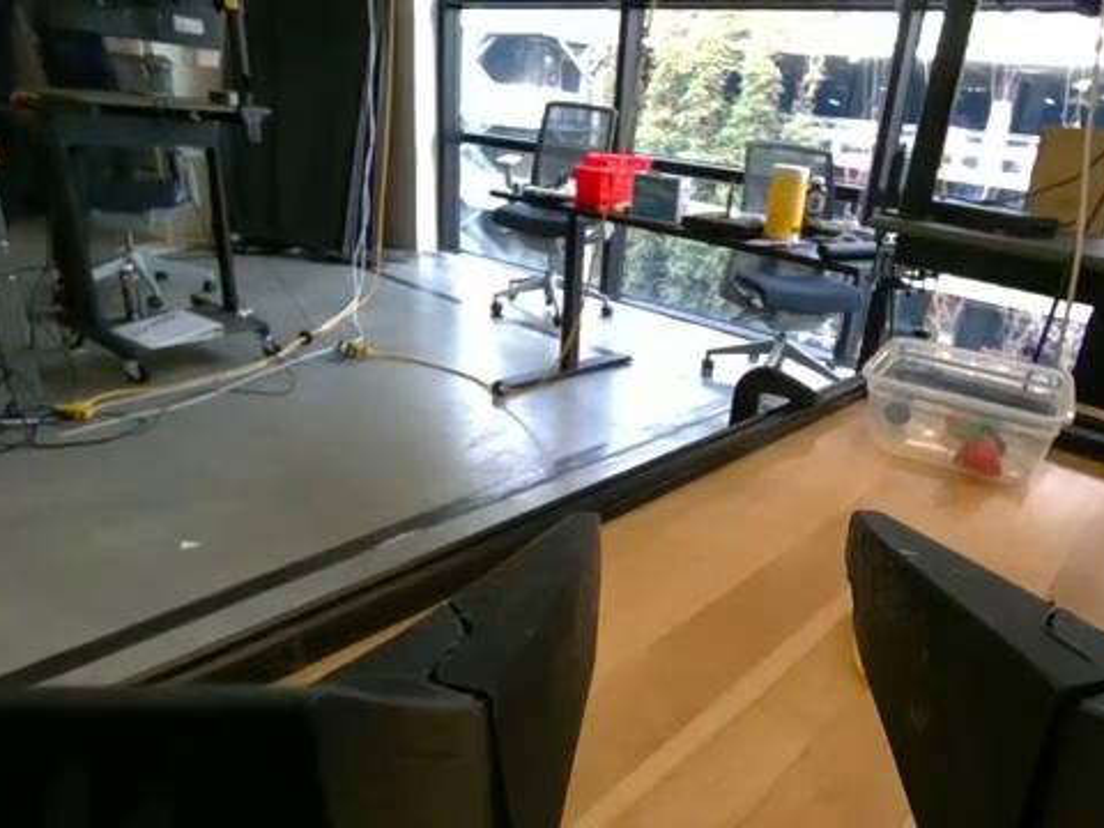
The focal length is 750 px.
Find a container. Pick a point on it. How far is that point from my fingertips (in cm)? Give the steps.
Where the fingertips would meet: at (729, 552), depth ≈ 11.0 cm
Container: at (967, 405), depth ≈ 59.1 cm
Forward = object depth − fingertip depth = 59.1 − 11.0 = 48.1 cm
Right of the fingertips ≈ 23.4 cm
Down from the fingertips ≈ -3.2 cm
Total distance = √(forward² + right² + down²) = √(48.1² + 23.4² + (-3.2)²) = 53.6 cm
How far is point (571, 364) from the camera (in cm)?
336.8
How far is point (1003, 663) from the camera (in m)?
0.066
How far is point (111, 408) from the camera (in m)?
2.491
